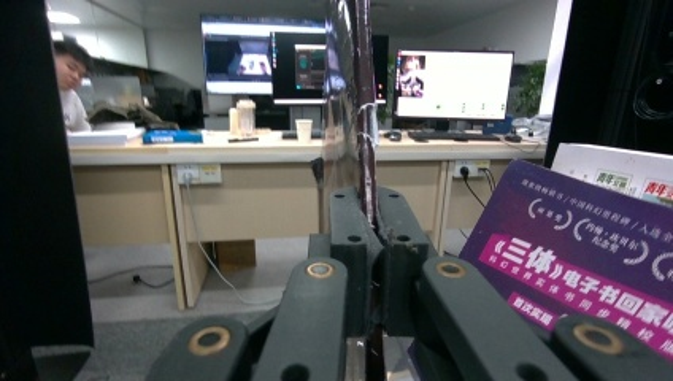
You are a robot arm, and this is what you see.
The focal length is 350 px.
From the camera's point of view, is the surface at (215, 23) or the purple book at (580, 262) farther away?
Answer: the surface at (215, 23)
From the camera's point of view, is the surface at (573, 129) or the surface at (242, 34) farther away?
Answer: the surface at (242, 34)
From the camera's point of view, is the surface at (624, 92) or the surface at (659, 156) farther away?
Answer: the surface at (624, 92)
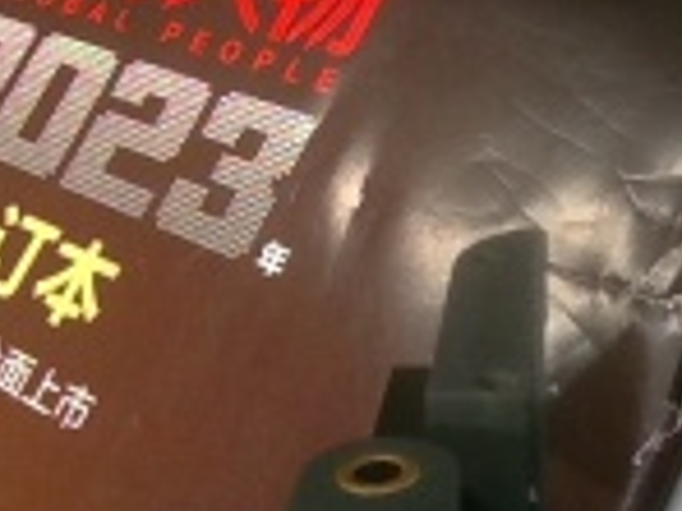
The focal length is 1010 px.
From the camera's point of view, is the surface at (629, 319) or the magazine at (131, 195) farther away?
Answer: the magazine at (131, 195)
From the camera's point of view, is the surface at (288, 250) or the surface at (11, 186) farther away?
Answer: the surface at (11, 186)
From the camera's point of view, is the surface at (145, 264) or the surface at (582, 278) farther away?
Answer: the surface at (145, 264)
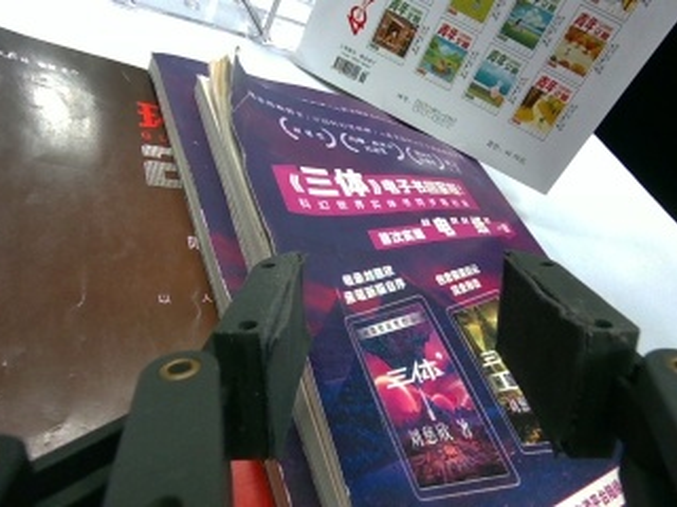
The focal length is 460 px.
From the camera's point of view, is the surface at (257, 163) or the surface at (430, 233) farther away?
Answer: the surface at (430, 233)
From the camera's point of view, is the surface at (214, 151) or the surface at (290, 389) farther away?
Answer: the surface at (214, 151)
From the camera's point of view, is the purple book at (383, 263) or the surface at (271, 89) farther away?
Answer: the surface at (271, 89)
